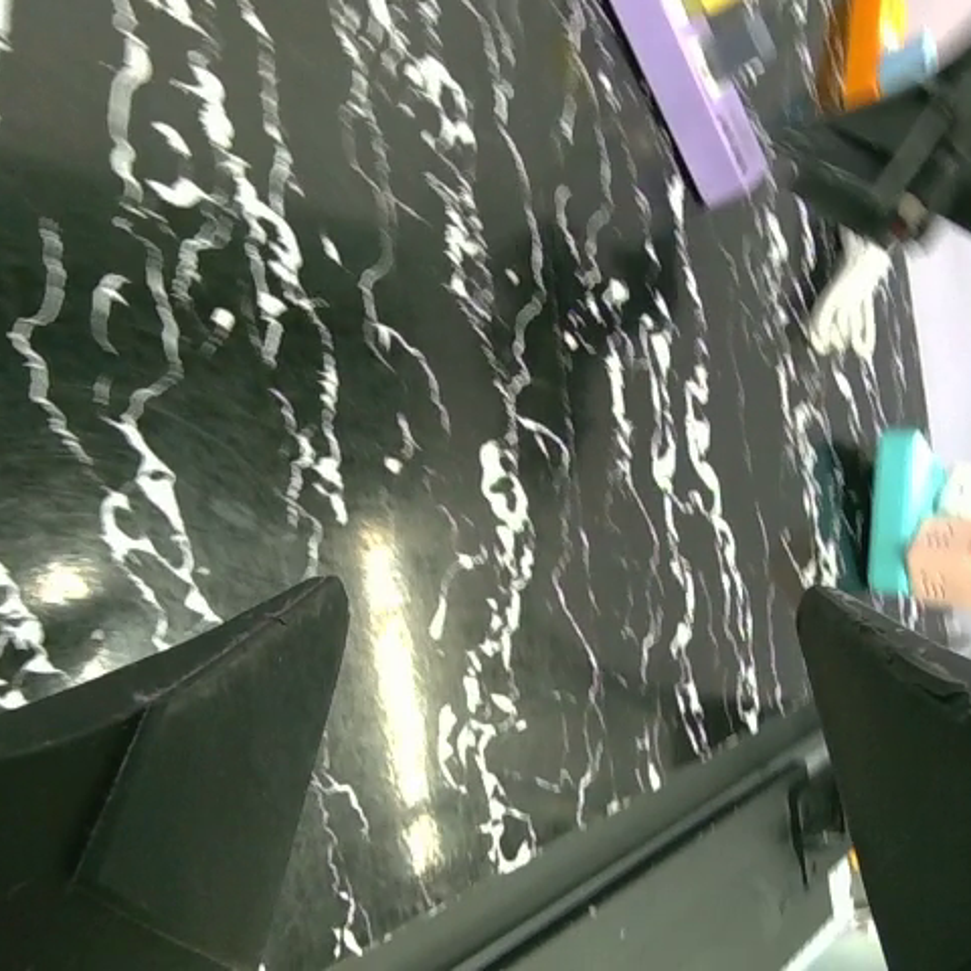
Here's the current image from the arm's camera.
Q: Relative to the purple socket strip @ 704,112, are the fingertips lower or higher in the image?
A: The fingertips are lower in the image.
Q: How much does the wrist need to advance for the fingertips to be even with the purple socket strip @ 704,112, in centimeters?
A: About 43.0 cm along the axis.
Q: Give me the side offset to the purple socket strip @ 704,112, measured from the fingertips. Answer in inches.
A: 3.0 in to the right or so.
